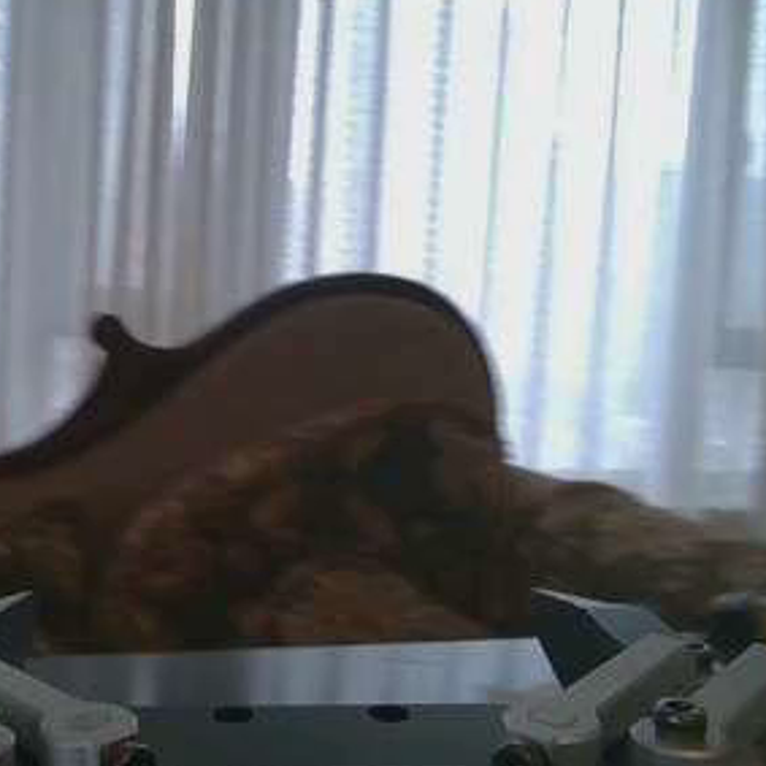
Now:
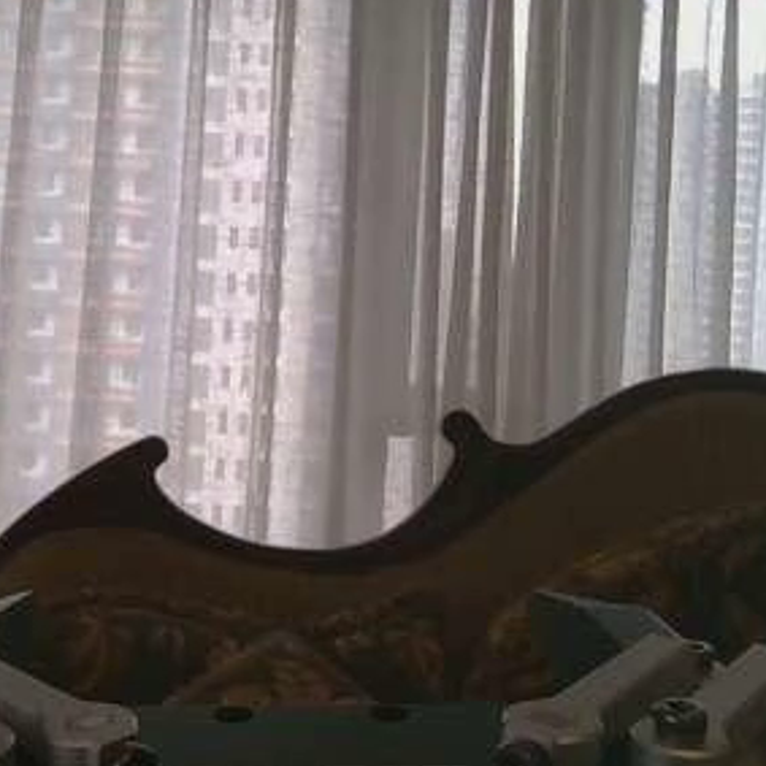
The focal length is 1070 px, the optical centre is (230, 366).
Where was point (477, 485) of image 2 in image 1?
[126, 388]
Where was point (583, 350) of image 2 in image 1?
[244, 249]
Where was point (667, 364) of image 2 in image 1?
[318, 265]
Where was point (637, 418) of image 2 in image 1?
[282, 320]
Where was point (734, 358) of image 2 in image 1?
[378, 262]
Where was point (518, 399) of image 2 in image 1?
[181, 296]
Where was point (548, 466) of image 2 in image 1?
[195, 368]
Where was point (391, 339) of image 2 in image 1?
[52, 237]
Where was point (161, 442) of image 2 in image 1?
out of view
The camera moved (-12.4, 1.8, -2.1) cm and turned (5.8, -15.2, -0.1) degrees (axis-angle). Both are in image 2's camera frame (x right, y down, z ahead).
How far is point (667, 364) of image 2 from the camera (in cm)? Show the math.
Same point in image 1: (318, 265)
Lens distortion: small
With the camera's turn undone = (318, 265) rotated by (-5.8, 15.2, 0.1) degrees = (617, 372)
Shift in x = 617 - 667 = -50 px
Pixels from centre = 617 - 230 = 387 px
Depth = (focal length · move right - pixels from centre · move ahead) / shift = (1070 · (-12.4) - 387 · (-2.1)) / (-50) = (-13268 - (-812.7)) / (-50) = -12455.3 / (-50) = 249.1 cm
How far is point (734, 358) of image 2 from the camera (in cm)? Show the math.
Same point in image 1: (378, 262)
Lens distortion: small
With the camera's turn undone = (378, 262) rotated by (-5.8, 15.2, 0.1) degrees = (685, 368)
Shift in x = 685 - 734 = -49 px
Pixels from centre = 685 - 230 = 455 px
Depth = (focal length · move right - pixels from centre · move ahead) / shift = (1070 · (-12.4) - 455 · (-2.1)) / (-49) = (-13268 - (-955.5)) / (-49) = -12312.5 / (-49) = 251.3 cm
